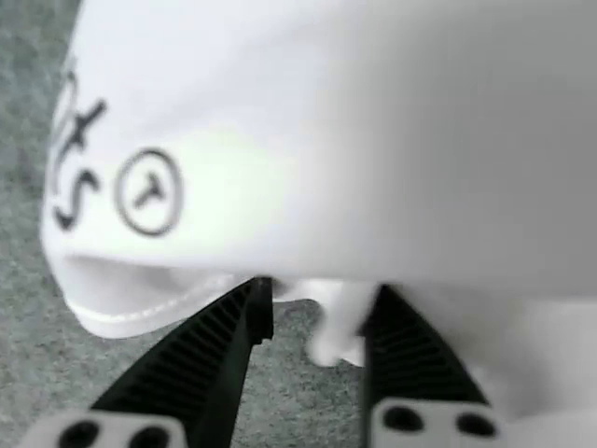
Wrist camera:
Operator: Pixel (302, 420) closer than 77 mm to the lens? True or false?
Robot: false
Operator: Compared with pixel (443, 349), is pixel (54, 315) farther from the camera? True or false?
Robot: true
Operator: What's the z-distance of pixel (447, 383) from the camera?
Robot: 88 mm
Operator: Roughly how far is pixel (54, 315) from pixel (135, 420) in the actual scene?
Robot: 83 mm
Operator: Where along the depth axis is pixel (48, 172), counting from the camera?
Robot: 111 mm
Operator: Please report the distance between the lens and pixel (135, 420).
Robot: 76 mm
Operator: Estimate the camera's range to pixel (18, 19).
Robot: 91 mm
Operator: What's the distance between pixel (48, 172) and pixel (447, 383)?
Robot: 108 mm
